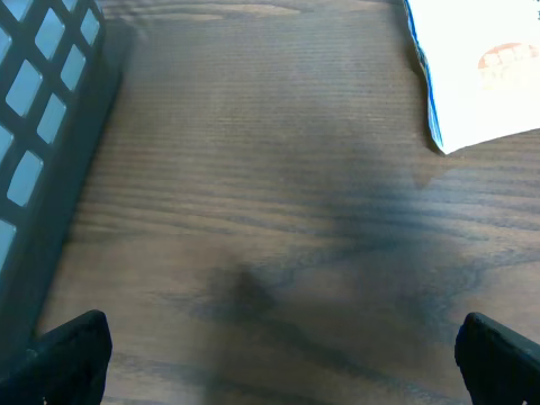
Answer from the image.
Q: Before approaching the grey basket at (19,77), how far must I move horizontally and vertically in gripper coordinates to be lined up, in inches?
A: To center the grey basket at (19,77) on the tool axis, the gripper moves 4.6 inches left and 2.0 inches up.
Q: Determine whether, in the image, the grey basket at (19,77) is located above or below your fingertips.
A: The grey basket at (19,77) appears above the fingertips in the image.
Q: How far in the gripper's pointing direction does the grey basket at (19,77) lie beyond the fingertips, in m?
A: 0.099 metres.
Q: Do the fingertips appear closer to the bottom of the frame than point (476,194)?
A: Yes.
